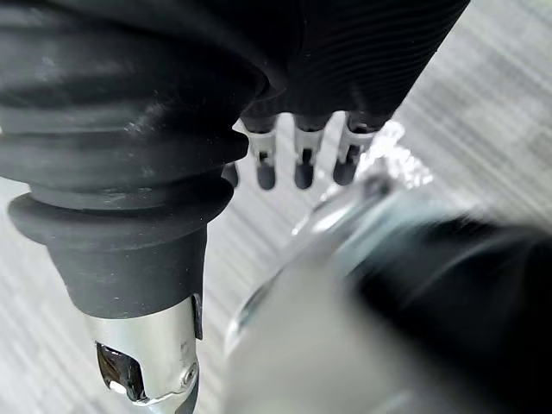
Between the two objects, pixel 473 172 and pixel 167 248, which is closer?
pixel 167 248

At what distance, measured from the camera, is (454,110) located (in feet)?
1.746

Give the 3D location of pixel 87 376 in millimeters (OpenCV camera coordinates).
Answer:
(-551, 482, 789)

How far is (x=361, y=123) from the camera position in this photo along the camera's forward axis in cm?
12.4

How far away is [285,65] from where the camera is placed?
7.5cm

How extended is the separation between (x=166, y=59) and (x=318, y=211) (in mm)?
552

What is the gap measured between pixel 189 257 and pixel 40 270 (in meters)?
0.980

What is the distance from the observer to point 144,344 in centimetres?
7.9

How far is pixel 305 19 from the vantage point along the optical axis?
72mm

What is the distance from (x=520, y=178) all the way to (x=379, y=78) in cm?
63.5

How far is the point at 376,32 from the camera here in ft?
0.249

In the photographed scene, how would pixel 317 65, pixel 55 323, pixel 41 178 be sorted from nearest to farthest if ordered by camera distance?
pixel 41 178, pixel 317 65, pixel 55 323

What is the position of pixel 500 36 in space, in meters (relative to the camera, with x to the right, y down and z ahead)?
(0.467, -0.366, 0.506)

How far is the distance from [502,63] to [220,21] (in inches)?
28.21

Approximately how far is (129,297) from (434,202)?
0.612 m

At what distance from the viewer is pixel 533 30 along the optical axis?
0.494m

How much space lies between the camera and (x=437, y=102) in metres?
0.536

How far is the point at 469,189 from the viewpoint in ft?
1.759

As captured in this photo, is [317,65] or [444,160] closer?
[317,65]

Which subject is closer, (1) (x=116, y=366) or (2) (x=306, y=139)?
(1) (x=116, y=366)

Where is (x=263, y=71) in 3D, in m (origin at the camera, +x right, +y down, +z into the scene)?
(-0.001, -0.038, 0.067)

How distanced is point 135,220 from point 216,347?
69.0 centimetres

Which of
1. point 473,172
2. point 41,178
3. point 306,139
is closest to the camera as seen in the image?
point 41,178
